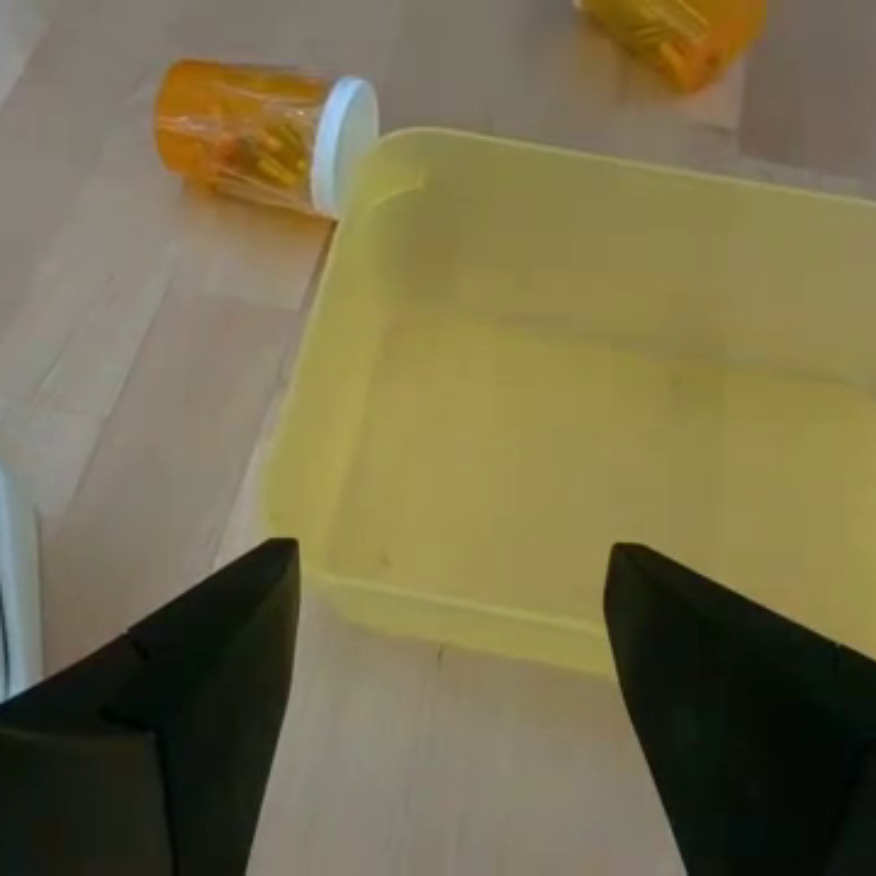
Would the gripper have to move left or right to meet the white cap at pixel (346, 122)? left
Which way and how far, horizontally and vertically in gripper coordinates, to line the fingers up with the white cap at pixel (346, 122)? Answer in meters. left by 0.023 / up by 0.067
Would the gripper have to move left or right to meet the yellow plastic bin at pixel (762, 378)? right
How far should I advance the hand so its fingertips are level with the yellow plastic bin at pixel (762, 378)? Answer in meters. 0.154
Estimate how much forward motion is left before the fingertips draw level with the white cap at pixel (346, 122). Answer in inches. 6.9
